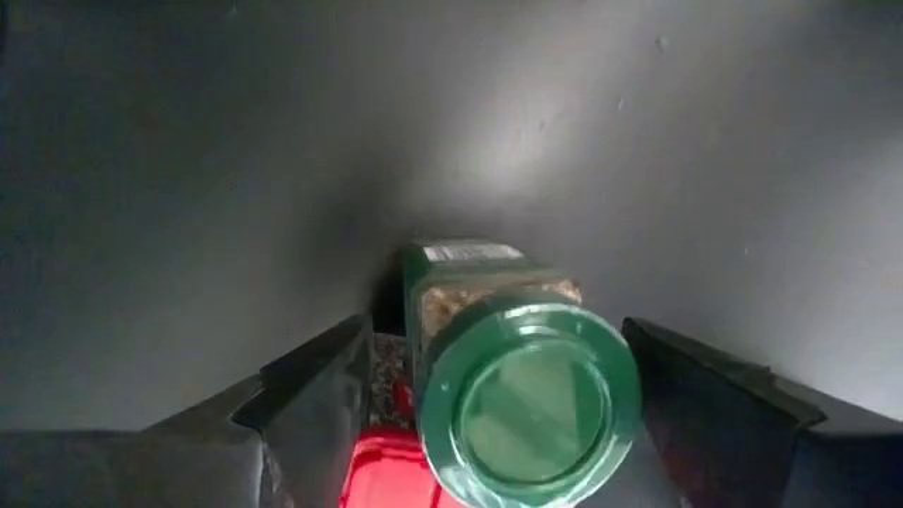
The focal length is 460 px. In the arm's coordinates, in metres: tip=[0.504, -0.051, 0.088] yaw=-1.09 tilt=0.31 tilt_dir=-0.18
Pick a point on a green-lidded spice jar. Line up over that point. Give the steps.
Green-lidded spice jar: at (525, 370)
Going straight down, the gripper lands at: (504, 336)
Offset right in the image ≈ -0.003 m
Offset up in the image ≈ 0.001 m
Image right, in the arm's axes = (cos(yaw), sin(yaw)) = (cos(-1.09), sin(-1.09)) = (0.462, -0.887)
Image up, in the arm's axes = (-sin(yaw), cos(yaw)) = (0.887, 0.462)
Move = offset right × image right + offset up × image up = -0.003 × (0.462, -0.887) + 0.001 × (0.887, 0.462) = (0.000, 0.003) m
Goal = tip + move = (0.504, -0.051) + (0.000, 0.003) = (0.504, -0.048) m
Distance to move = √(0.000² + 0.003²) = 0.003 m
Lined up already (within 0.02 m)? 0.003 < 0.02, so yes
